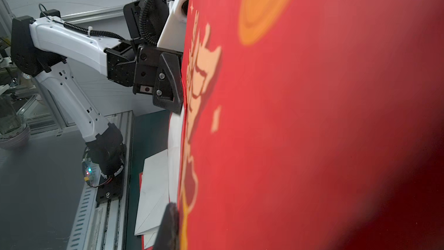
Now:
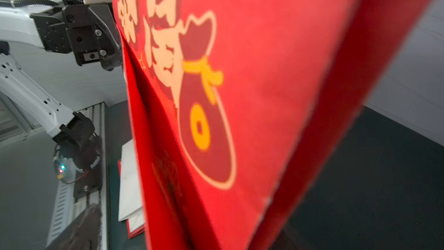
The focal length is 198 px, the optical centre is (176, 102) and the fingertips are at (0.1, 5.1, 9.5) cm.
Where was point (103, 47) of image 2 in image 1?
[161, 88]
